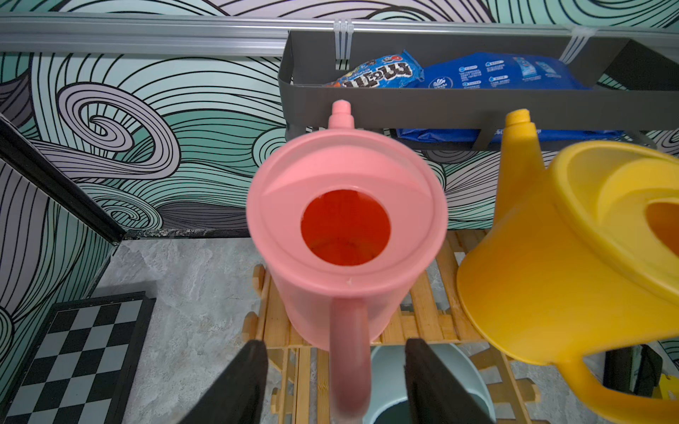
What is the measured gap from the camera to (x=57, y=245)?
47.2cm

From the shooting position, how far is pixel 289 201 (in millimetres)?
110

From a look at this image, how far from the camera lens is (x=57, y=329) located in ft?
1.341

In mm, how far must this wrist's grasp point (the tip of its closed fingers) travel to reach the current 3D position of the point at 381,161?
83

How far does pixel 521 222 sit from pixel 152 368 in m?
0.562

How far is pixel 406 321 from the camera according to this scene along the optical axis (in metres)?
0.204

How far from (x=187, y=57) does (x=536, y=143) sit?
41.7cm

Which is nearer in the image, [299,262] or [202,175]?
[299,262]

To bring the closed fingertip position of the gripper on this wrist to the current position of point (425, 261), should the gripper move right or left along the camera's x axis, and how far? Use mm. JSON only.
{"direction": "right", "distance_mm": 36}

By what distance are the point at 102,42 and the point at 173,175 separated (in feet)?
0.739

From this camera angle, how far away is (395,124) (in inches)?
8.95

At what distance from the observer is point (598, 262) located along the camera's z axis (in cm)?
11.3

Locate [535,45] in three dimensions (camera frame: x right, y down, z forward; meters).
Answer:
(0.241, -0.192, 0.286)

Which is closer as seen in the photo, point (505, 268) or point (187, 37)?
point (505, 268)

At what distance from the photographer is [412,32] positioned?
0.277m

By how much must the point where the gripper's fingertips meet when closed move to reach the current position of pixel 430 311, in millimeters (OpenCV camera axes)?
(82, 26, 110)

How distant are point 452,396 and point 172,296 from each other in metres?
0.565

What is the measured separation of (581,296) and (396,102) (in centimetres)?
17.7

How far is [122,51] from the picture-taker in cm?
30.0

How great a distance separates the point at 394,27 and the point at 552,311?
11.87 inches

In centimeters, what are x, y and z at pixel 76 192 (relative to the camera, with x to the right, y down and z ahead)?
(-52.7, -4.5, 48.5)

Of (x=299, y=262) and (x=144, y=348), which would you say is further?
(x=144, y=348)

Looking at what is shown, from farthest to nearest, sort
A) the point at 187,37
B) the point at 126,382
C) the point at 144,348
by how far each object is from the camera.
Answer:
1. the point at 144,348
2. the point at 126,382
3. the point at 187,37

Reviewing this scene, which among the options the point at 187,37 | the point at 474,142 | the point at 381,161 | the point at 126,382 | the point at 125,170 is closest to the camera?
the point at 381,161

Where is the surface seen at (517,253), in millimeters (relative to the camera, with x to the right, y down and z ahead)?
(116, 22, 151)

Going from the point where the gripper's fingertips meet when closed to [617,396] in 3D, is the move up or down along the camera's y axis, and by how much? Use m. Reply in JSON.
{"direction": "down", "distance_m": 0.051}

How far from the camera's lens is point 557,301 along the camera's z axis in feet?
0.450
